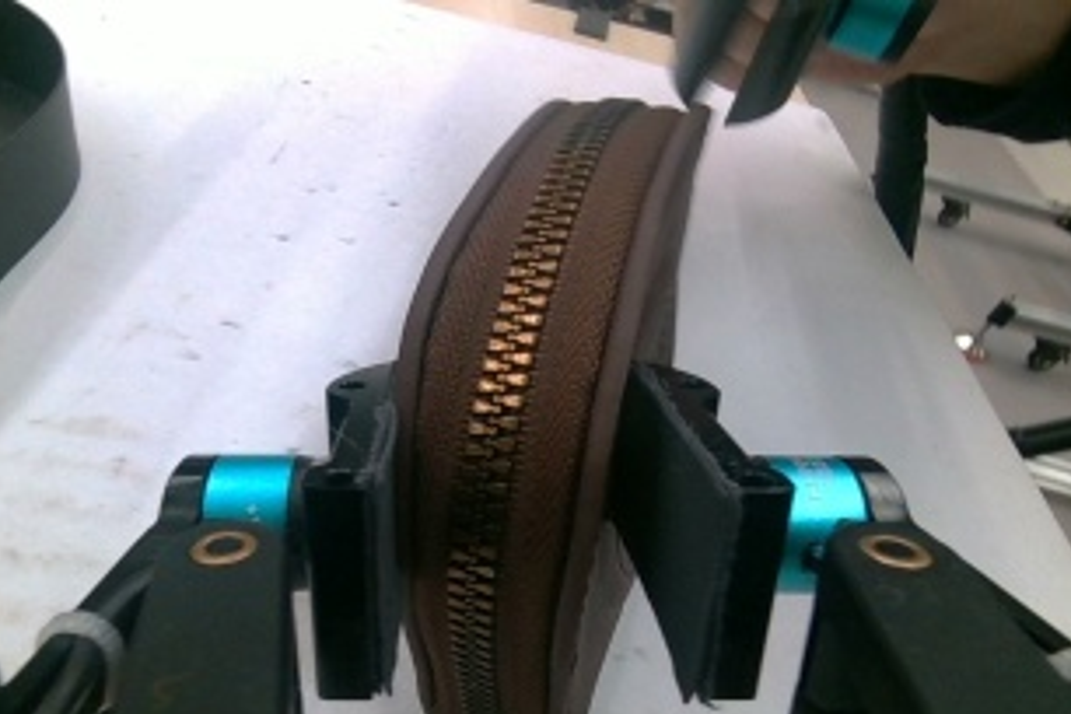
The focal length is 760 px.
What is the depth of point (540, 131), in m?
0.108
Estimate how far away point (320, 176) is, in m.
0.250
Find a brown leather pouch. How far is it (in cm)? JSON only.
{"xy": [544, 306], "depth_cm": 9.0}
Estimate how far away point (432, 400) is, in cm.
9.1
